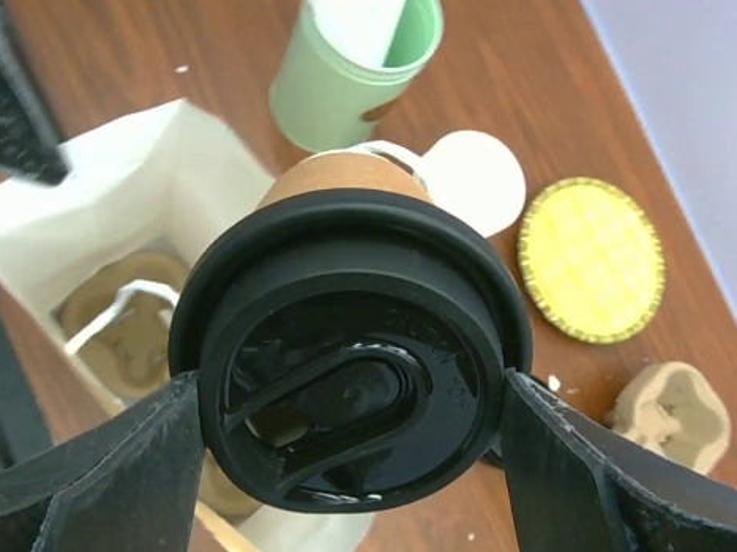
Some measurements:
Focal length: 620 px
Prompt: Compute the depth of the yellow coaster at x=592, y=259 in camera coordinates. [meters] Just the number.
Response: 0.667

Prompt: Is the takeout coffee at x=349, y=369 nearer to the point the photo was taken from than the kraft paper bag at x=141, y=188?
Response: Yes.

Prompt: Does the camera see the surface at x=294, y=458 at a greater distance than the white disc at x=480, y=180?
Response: No.

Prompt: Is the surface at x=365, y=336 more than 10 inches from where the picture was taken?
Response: No.

